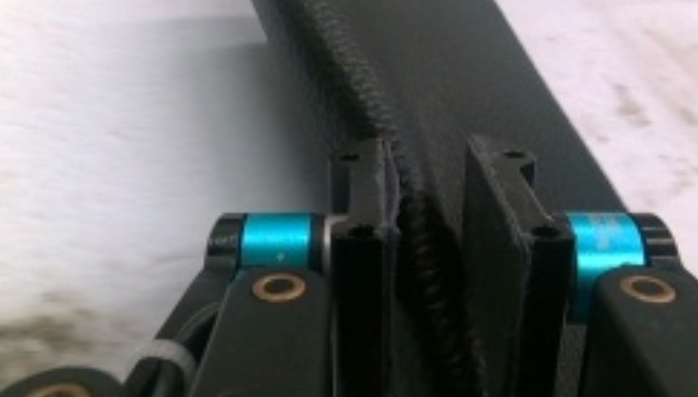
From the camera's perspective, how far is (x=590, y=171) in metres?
0.161

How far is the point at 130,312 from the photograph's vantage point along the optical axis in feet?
0.401

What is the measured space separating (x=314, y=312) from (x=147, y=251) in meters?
0.072

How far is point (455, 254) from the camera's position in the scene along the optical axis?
101 millimetres

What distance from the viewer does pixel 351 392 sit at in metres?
0.085

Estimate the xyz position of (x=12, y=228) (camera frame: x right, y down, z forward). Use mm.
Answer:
(-66, 6, 124)

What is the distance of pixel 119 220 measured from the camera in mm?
133

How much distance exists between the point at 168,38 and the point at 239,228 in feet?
0.324

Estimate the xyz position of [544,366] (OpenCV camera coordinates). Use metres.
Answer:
(0.026, 0.022, 0.082)

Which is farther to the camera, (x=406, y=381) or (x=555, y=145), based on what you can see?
(x=555, y=145)

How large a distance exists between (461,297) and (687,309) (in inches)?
1.41

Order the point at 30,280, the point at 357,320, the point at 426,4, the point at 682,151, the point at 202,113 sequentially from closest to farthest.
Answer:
the point at 357,320, the point at 30,280, the point at 202,113, the point at 426,4, the point at 682,151

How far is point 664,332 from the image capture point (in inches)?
2.54

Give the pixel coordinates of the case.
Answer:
(409, 58)

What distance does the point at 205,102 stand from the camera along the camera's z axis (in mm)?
159

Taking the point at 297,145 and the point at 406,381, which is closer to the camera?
the point at 406,381

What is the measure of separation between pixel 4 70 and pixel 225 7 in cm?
6.4

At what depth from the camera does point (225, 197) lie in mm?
145
